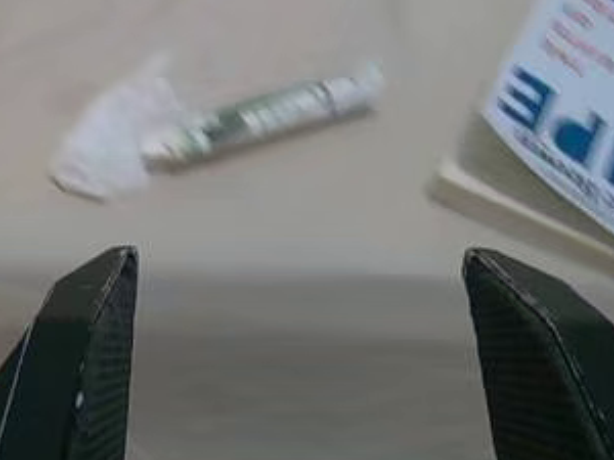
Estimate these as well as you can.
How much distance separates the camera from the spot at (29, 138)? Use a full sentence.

Looking through the camera, the spot at (29, 138) is about 484 millimeters away.

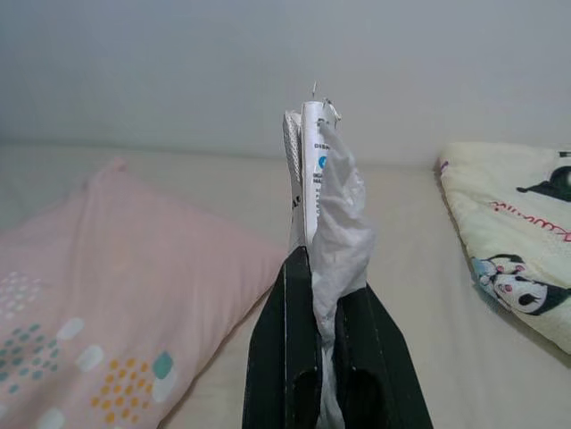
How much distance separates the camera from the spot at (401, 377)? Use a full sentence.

Looking through the camera, the spot at (401, 377) is about 65 millimeters away.

